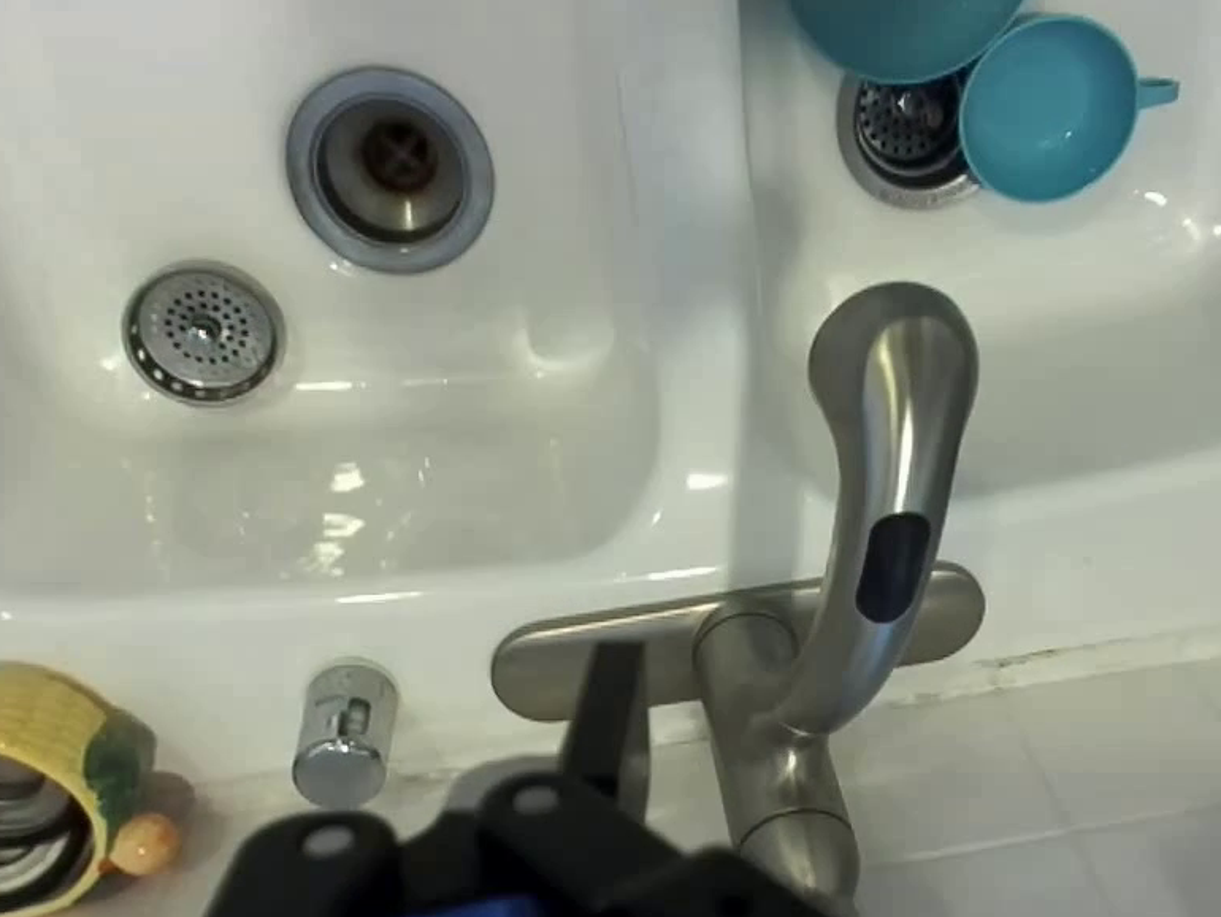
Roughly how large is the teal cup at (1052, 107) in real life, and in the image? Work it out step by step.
True size ≈ 9.7 cm
Endpoints: (988, 47), (1112, 165)
Size in the image = √((1112 − 988)² + (165 − 47)²) = 171 px
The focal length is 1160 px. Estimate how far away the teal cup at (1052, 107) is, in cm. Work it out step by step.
Depth = focal length × true size / size in the image = 1160 × 9.7 / 171 = 65.8 cm
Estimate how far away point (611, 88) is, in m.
0.522
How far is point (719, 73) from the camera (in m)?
0.500
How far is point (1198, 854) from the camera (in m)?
0.539
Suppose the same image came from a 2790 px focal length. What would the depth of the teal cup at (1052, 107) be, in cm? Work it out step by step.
Depth = focal length × true size / size in the image = 2790 × 9.7 / 171 = 158.3 cm
